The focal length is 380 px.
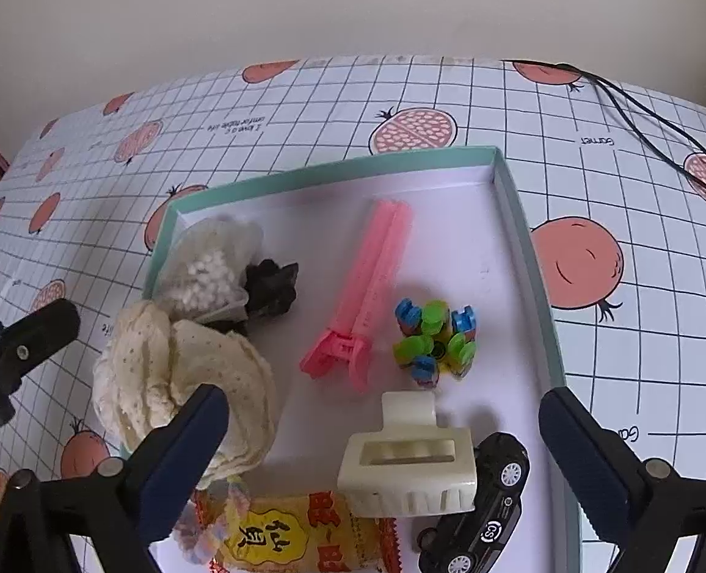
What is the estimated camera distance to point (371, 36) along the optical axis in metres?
0.356

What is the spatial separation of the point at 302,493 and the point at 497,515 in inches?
3.74

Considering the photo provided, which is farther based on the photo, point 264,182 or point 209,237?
point 264,182

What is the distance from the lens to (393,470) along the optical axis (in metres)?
0.130

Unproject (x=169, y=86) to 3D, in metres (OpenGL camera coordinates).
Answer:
(-0.253, 0.267, -0.413)

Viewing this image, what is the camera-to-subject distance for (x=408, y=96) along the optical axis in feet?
0.936

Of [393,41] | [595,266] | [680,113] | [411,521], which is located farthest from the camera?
[393,41]

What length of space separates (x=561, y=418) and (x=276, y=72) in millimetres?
401

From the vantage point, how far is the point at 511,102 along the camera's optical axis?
0.850ft

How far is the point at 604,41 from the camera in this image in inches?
10.32

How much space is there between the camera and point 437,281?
8.05 inches

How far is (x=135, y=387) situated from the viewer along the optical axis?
0.486ft

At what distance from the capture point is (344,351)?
0.174 metres

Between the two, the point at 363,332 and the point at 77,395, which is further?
the point at 77,395

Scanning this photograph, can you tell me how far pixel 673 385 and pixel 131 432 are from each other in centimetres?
28.5

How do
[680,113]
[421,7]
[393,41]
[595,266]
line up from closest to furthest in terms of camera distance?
[595,266] → [680,113] → [421,7] → [393,41]

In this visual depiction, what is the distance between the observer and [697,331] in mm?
151

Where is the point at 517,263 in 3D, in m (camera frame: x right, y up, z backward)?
(0.091, 0.013, -0.194)

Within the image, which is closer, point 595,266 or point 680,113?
point 595,266

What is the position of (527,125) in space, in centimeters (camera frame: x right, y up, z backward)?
(13.1, 12.3, -24.5)

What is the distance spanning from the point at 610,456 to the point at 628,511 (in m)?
0.016

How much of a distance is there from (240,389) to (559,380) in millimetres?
139

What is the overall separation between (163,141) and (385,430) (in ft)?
1.198
